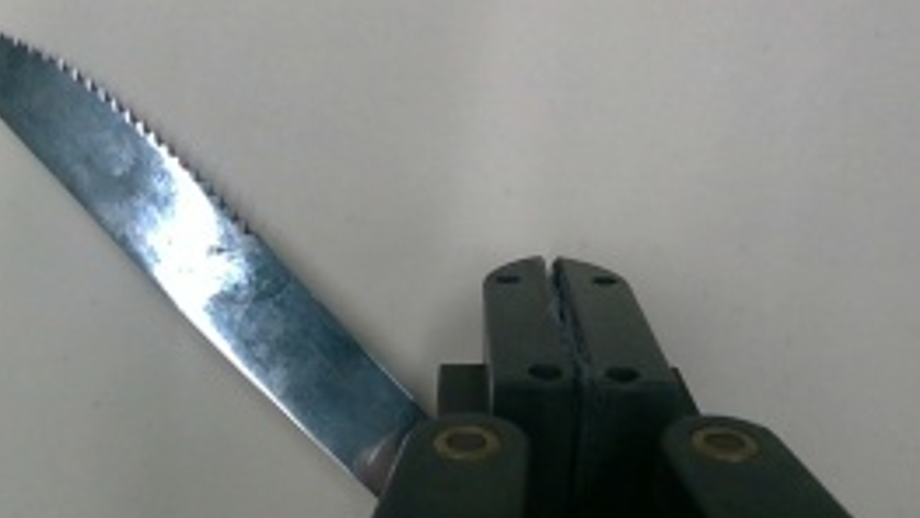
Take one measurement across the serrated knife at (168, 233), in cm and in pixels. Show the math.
Actual size ≈ 1.3 cm
Opposite edges: (141, 261), (208, 194)
Apparent size = √((208 − 141)² + (261 − 194)²) = 95 px
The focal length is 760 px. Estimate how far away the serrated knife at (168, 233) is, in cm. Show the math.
Depth = focal length × actual size / apparent size = 760 × 1.3 / 95 = 10.4 cm
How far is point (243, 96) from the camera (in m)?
0.107
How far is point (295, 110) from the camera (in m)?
0.107
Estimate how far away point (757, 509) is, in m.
0.065
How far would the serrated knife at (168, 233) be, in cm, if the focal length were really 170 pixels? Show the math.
Depth = focal length × actual size / apparent size = 170 × 1.3 / 95 = 2.3 cm
